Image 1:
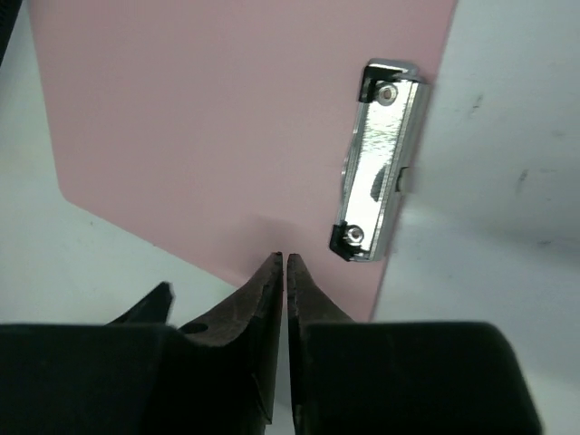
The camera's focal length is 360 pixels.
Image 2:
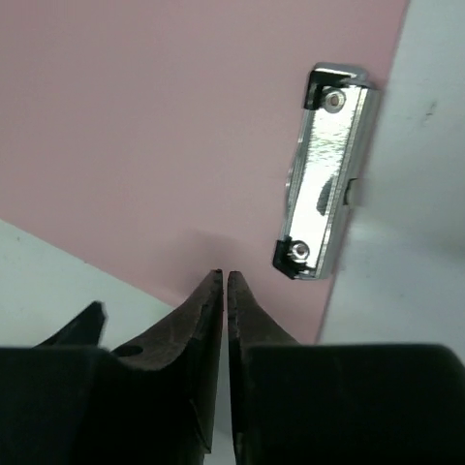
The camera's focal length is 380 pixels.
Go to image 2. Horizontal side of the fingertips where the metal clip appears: right
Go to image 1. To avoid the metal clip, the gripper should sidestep left.
